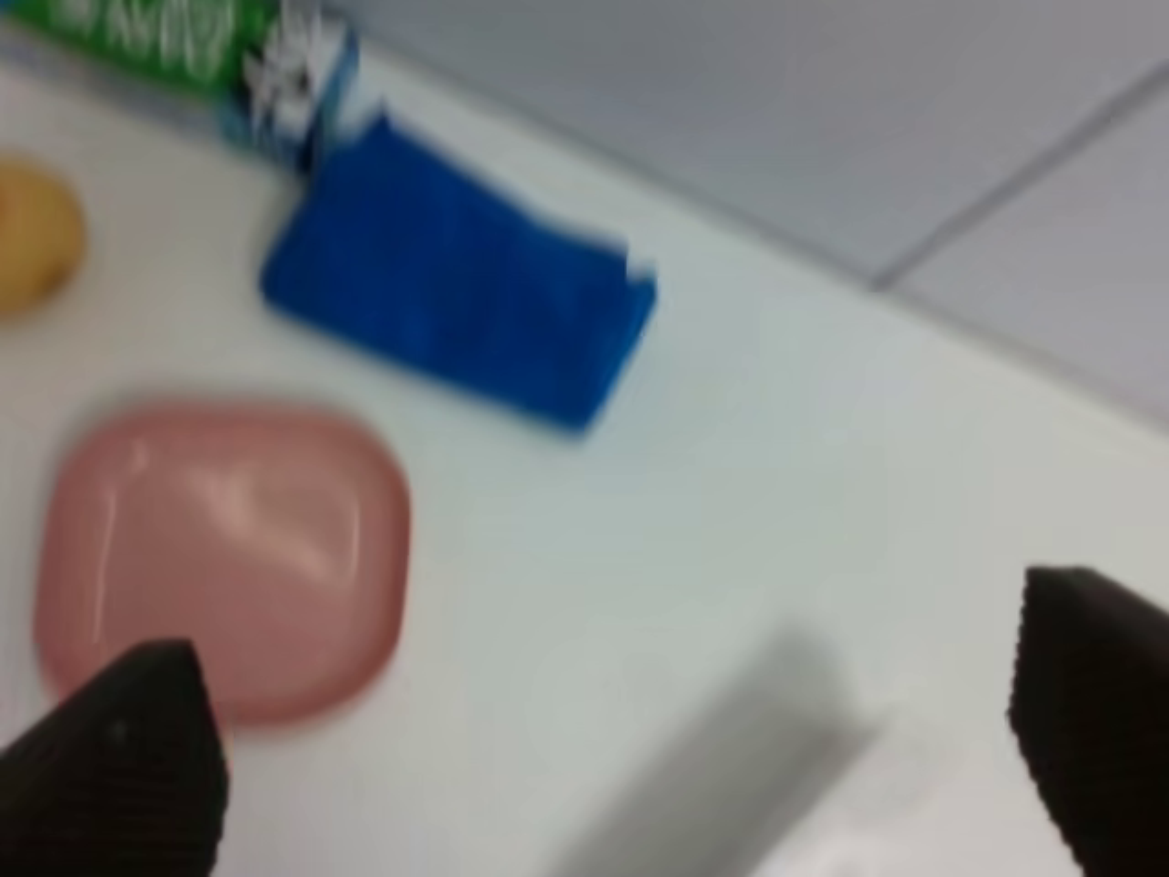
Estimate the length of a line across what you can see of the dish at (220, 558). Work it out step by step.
Actual size ≈ 13.6 cm
Opposite edges: (43, 552), (405, 573)
Size in the image = √((405 - 43)² + (573 - 552)²) = 363 px
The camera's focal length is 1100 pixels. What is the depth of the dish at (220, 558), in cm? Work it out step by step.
Depth = focal length · actual size / size in the image = 1100 · 13.6 / 363 = 41.2 cm
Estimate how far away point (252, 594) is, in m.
0.431
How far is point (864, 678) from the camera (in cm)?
49.1
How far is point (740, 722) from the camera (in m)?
0.472
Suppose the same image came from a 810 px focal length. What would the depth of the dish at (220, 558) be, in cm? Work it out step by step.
Depth = focal length · actual size / size in the image = 810 · 13.6 / 363 = 30.3 cm
